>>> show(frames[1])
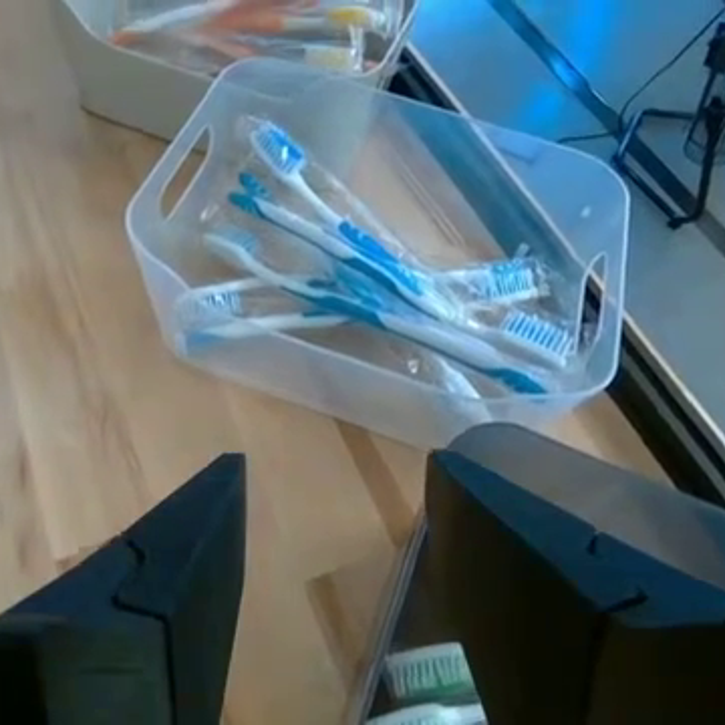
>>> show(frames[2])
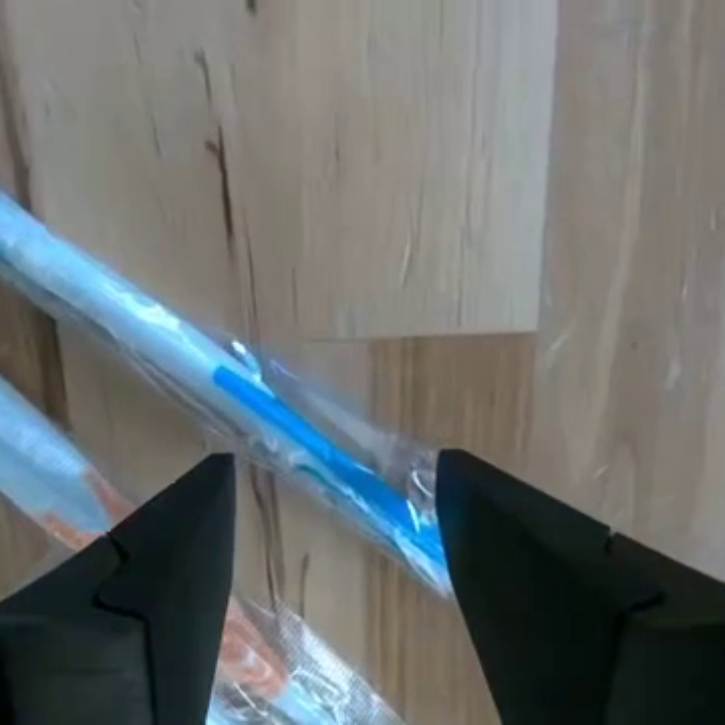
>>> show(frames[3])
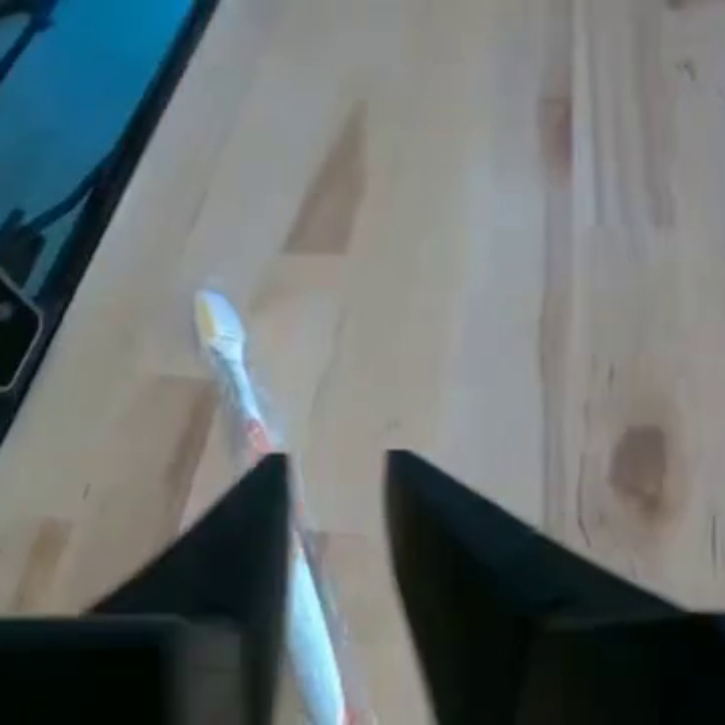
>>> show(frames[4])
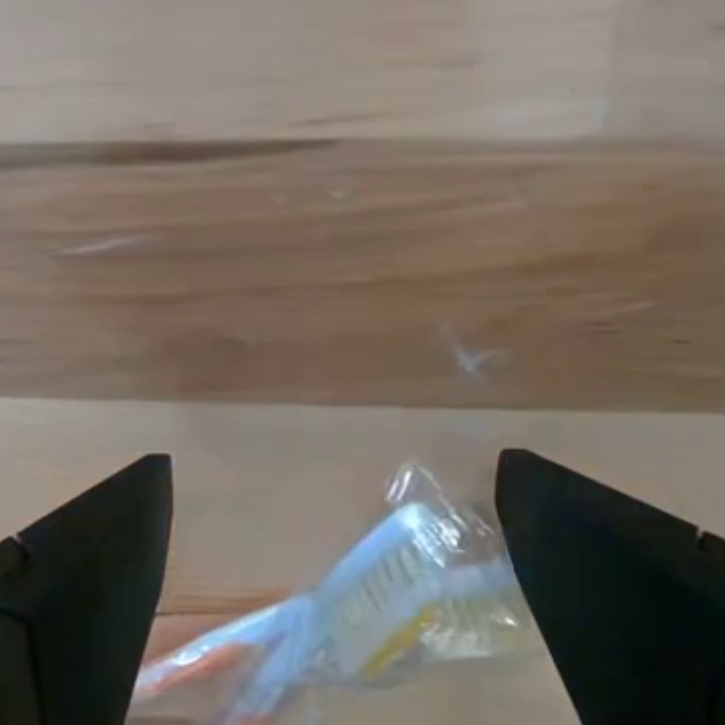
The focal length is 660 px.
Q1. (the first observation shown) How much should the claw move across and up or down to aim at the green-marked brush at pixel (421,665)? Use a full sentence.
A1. For the TCP to aim directly at the green-marked brush at pixel (421,665), the required in-plane correction is 0.038 metres to the right and 0.127 metres down.

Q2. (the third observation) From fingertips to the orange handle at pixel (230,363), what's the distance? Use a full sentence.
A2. The gap from the gripper tips to the orange handle at pixel (230,363) is around 0.169 metres.

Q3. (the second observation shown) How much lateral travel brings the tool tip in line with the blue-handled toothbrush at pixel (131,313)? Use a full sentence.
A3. Compared with the fingertips, the blue-handled toothbrush at pixel (131,313) sits off to the side by 0.038 metres to the left.

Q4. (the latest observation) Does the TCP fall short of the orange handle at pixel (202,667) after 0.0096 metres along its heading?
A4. yes

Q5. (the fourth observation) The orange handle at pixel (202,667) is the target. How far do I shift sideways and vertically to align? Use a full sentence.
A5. The sideways and vertical offset from the gripper's axis to the orange handle at pixel (202,667) is 0.030 metres to the left and 0.064 metres down.

